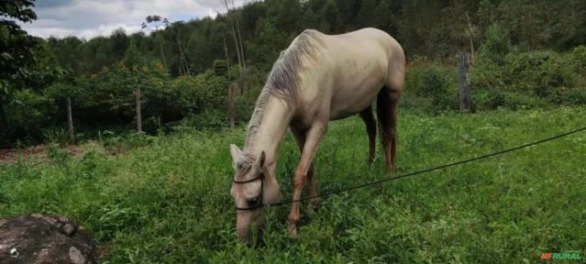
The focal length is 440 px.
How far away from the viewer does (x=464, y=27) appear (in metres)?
33.1

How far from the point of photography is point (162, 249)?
3.74 m

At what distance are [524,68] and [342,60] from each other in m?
11.6

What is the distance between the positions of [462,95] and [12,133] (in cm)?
1330

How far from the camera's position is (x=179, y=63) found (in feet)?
169

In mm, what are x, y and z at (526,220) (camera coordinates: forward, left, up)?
(3762, -2004, -759)

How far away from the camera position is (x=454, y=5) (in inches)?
1401

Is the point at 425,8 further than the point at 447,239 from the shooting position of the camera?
Yes

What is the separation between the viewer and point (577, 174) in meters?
4.76

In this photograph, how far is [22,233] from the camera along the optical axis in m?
3.46

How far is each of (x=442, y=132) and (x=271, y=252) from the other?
527 cm

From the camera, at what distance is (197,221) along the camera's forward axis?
4180mm

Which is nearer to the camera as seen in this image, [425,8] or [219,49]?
[425,8]

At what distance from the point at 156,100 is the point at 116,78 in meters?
2.25

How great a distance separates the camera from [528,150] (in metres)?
6.01

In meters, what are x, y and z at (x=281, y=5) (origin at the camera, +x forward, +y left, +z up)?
(55.94, 1.40, 16.07)

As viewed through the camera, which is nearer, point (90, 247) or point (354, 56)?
point (90, 247)

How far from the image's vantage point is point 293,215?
394 cm

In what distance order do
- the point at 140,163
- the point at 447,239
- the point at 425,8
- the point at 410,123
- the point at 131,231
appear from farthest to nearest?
the point at 425,8, the point at 410,123, the point at 140,163, the point at 131,231, the point at 447,239

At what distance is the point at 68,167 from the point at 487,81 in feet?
39.7

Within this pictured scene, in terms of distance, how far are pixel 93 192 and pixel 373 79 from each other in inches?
142

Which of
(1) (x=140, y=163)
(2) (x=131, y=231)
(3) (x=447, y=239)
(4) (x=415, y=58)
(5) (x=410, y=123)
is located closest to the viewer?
(3) (x=447, y=239)

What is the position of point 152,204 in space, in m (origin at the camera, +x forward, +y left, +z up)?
(4.61, 1.47, -0.77)
